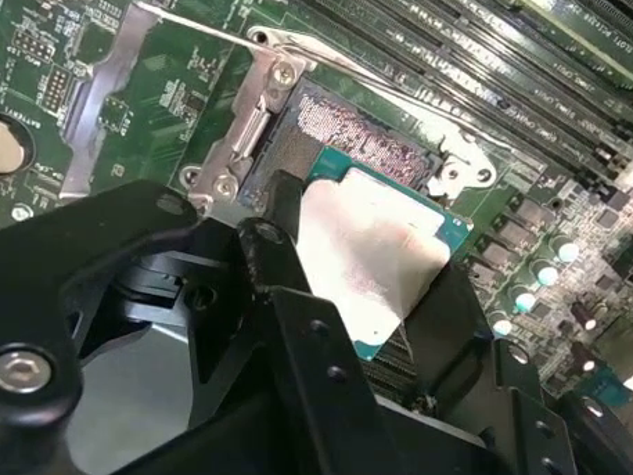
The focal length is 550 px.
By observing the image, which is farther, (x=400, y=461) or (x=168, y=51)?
(x=168, y=51)

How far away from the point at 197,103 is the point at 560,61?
0.416 feet

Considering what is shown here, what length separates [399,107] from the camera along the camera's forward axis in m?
0.197

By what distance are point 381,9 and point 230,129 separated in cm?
6.5

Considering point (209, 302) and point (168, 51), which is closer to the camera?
point (209, 302)

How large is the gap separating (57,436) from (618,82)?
20.3cm

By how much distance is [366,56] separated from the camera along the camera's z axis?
7.47 inches

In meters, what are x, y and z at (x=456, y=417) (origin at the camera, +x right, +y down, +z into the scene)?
(0.029, 0.037, 0.111)

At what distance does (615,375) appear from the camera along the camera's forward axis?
240mm

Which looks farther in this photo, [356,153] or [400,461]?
[356,153]

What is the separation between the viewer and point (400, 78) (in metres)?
0.193

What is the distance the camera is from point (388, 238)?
14.2cm

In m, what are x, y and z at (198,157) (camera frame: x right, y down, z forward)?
(-0.044, -0.030, 0.208)

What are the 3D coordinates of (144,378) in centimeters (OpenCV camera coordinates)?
(-6.5, 5.4, 20.5)

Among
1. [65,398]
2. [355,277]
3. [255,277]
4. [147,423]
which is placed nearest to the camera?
[65,398]

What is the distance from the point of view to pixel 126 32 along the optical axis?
0.189 metres

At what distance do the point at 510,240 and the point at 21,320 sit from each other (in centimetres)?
18.4

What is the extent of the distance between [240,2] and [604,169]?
14.0cm

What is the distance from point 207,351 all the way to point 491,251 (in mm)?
142

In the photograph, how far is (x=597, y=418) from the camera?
4.16 inches

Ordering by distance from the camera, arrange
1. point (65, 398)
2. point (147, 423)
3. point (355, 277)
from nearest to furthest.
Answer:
point (65, 398) < point (355, 277) < point (147, 423)

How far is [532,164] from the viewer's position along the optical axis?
20.6 cm

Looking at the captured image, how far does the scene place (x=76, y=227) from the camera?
0.289 ft
